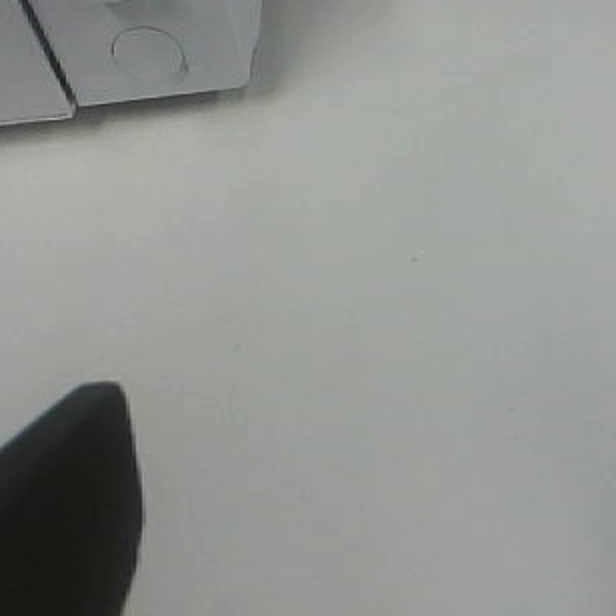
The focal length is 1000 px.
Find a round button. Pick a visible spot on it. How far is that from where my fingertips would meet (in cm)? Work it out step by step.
Where the fingertips would meet: at (412, 441), depth ≈ 12.0 cm
Round button: at (149, 55), depth ≈ 49.1 cm
Ahead = object depth - fingertip depth = 49.1 - 12.0 = 37.1 cm
Right of the fingertips ≈ -12.8 cm
Down from the fingertips ≈ -9.3 cm
Total distance = sqrt(ahead^2 + right^2 + down^2) = sqrt(37.1^2 + (-12.8)^2 + (-9.3)^2) = 40.3 cm
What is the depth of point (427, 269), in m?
0.435
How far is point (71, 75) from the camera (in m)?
0.499
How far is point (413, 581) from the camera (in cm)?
34.6
